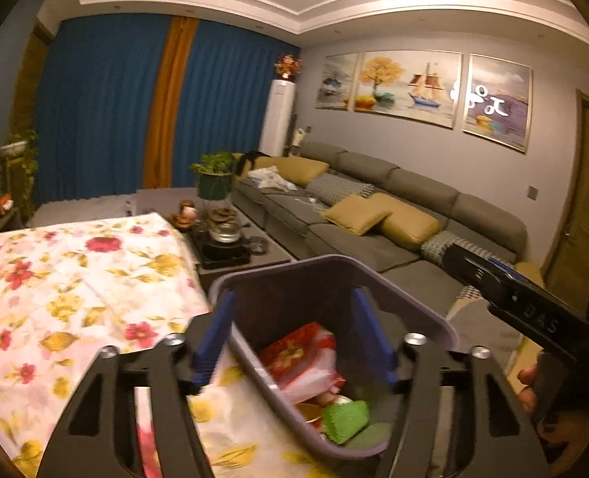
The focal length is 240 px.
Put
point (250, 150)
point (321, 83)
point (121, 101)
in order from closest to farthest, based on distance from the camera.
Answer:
1. point (121, 101)
2. point (321, 83)
3. point (250, 150)

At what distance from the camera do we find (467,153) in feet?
4.962

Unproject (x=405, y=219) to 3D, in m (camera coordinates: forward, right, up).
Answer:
(1.592, 0.795, 0.137)

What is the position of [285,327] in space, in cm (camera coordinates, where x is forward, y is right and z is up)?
(33.2, -1.3, -12.8)

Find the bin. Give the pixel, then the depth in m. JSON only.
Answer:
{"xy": [437, 326], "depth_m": 0.258}

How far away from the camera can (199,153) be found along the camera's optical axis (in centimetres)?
285.4

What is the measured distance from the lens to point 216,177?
1213 millimetres

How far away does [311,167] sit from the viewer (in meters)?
2.525

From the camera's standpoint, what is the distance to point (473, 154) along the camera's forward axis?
1473 millimetres

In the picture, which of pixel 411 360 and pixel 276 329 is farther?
pixel 276 329

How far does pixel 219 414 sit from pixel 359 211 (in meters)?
1.678

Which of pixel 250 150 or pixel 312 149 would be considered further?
pixel 250 150

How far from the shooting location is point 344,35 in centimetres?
214.8

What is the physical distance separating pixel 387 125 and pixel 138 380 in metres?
2.550

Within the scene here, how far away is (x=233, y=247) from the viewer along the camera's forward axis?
99.3 cm

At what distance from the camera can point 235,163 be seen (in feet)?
8.935

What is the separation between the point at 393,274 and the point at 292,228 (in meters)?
0.870

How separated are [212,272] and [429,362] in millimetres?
915
